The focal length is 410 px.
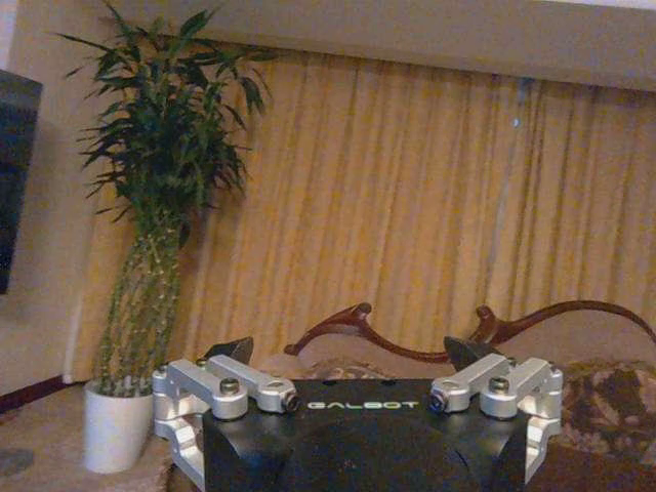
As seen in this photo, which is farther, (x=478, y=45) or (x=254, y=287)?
(x=254, y=287)

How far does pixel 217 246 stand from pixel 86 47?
1.313 m

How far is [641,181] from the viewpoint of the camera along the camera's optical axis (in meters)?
2.354

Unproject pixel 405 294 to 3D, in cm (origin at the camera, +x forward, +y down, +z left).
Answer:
(243.6, 26.6, -46.0)

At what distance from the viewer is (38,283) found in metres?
2.256

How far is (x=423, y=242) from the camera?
7.984 feet

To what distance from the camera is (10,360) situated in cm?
215.0

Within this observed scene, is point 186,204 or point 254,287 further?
point 254,287

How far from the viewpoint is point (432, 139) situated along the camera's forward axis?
2450 millimetres

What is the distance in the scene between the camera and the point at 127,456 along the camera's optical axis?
1800mm

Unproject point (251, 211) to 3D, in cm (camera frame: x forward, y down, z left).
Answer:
(253.0, -24.4, 48.6)

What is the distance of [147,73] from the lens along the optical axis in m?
1.923

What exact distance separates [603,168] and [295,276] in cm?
195.2

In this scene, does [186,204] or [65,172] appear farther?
[65,172]

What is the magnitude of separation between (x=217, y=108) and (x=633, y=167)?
2400 mm

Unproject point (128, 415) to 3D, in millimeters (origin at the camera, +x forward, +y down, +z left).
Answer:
(1773, 732, 889)

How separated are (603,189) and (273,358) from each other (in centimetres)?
213.5

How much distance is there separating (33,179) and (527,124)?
280.5 centimetres

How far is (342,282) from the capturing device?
2468mm

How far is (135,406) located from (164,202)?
92.8 cm

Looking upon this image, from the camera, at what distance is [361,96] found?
8.208 ft
